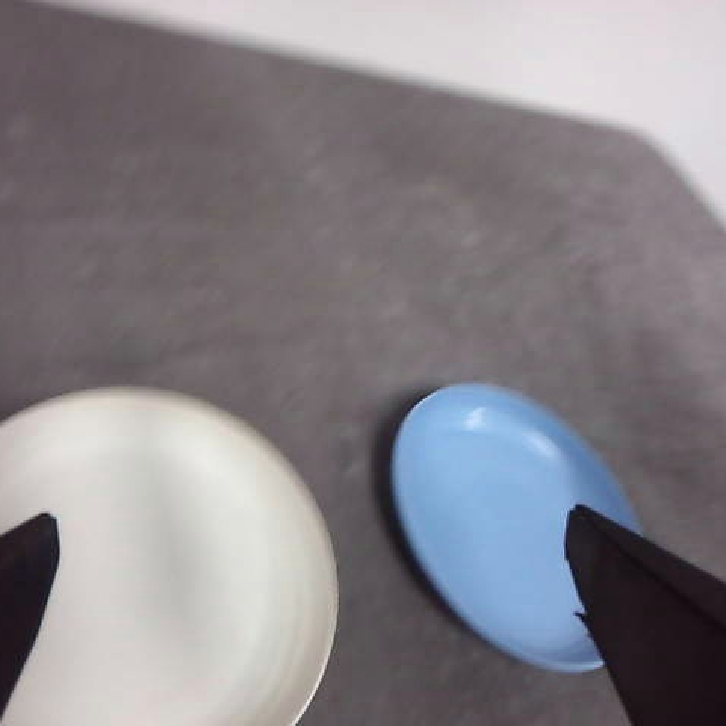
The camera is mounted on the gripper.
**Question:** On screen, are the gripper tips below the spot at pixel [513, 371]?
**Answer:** yes

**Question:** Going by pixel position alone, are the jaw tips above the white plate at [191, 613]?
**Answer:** yes

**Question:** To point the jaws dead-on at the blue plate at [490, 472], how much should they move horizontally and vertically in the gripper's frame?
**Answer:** 0.126 metres right, 0.177 metres down

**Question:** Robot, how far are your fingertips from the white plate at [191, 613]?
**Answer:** approx 0.261 metres

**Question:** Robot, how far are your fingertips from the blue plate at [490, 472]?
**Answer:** approx 0.398 metres

